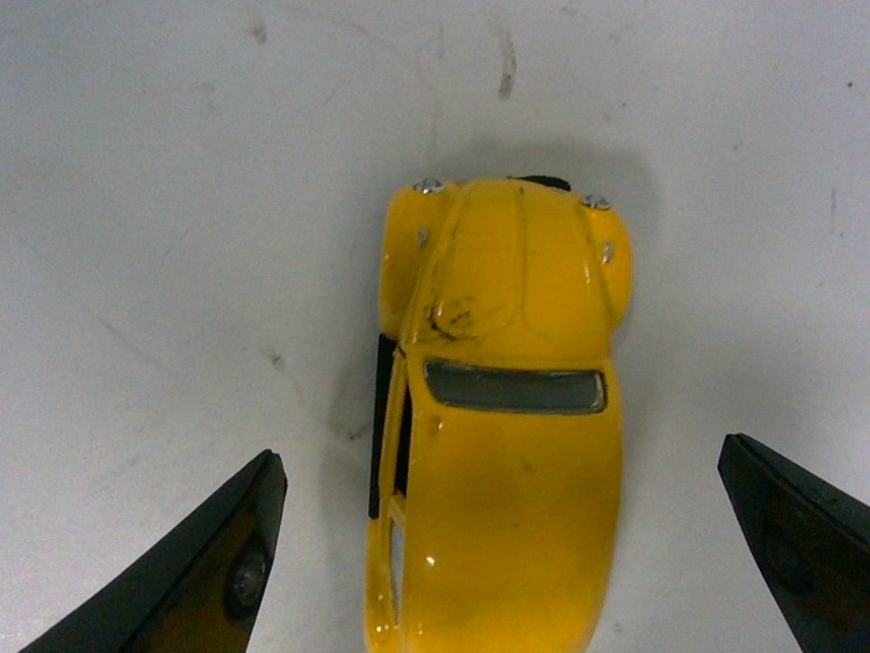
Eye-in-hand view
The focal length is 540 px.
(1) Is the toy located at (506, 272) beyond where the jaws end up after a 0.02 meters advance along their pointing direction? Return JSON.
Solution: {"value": false}
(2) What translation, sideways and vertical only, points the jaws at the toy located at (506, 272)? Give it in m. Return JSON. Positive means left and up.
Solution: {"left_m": -0.004, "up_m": 0.033}
